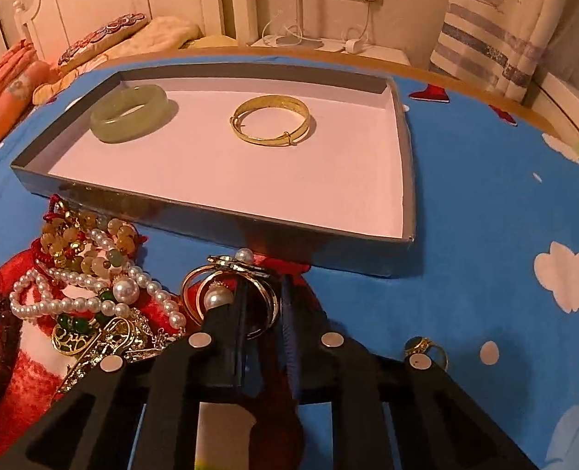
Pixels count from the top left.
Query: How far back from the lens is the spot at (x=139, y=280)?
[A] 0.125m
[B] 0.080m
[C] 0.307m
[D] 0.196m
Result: A
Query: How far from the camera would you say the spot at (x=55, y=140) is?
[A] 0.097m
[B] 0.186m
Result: B
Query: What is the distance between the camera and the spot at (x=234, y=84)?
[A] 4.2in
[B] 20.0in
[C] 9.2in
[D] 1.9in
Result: C
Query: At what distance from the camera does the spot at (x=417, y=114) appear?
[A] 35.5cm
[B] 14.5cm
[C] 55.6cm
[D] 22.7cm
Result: D
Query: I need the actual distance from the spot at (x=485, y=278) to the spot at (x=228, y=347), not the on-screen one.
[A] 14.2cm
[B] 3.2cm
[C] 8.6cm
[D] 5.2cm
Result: A
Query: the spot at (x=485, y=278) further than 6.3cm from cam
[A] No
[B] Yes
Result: B
